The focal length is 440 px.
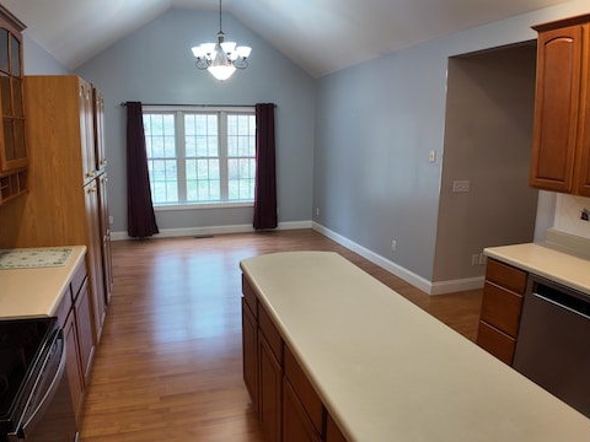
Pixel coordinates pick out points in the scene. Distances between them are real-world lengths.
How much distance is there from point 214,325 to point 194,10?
5.00m

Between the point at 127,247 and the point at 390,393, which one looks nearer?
the point at 390,393

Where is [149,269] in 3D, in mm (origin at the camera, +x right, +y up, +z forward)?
(-1840, -612, 5400)

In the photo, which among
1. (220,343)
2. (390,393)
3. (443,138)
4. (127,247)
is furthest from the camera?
(127,247)

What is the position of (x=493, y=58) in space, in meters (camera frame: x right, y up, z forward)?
(1.93, 1.59, 4.36)

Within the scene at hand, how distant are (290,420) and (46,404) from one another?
93cm

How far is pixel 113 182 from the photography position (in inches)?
261

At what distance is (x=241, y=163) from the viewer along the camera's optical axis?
7.41m

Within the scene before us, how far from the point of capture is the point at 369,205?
580 centimetres

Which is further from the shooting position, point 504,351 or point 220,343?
point 220,343

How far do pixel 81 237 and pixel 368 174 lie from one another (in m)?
3.77

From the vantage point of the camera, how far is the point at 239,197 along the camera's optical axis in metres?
7.51

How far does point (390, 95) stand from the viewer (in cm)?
518

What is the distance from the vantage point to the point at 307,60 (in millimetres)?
6782

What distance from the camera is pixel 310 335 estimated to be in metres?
1.68

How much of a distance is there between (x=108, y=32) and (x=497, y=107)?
4648 millimetres

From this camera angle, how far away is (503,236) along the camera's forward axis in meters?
4.82

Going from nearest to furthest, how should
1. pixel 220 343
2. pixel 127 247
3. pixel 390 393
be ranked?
pixel 390 393 → pixel 220 343 → pixel 127 247

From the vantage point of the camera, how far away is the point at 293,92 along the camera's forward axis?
7.28 meters

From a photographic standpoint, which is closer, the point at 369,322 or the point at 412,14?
the point at 369,322

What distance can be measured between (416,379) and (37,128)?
278cm

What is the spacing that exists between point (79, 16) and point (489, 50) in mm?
3770

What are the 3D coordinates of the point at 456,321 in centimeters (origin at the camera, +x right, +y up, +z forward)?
(146, -91, 404)
